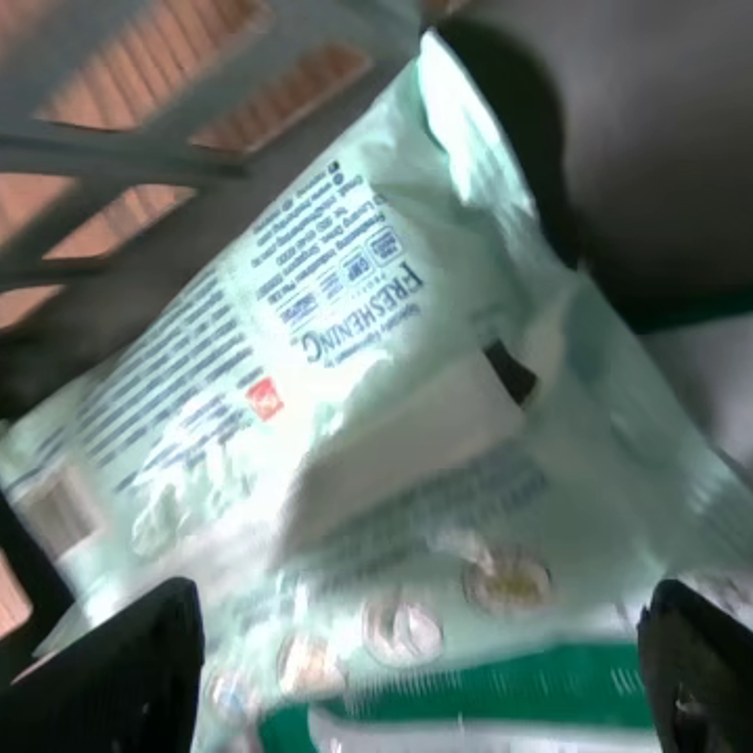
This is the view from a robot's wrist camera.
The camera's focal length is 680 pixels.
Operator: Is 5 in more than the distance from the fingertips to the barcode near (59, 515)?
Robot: yes
